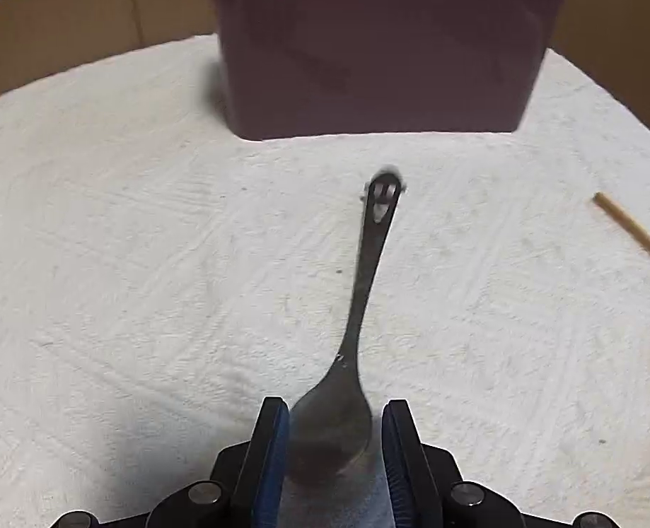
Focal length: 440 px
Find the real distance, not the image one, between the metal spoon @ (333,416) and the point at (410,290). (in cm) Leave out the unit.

5.9

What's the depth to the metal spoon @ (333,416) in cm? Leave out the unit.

12.9

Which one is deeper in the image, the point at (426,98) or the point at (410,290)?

point at (426,98)

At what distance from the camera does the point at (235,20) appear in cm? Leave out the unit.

17.3

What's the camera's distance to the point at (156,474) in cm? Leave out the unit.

11.5

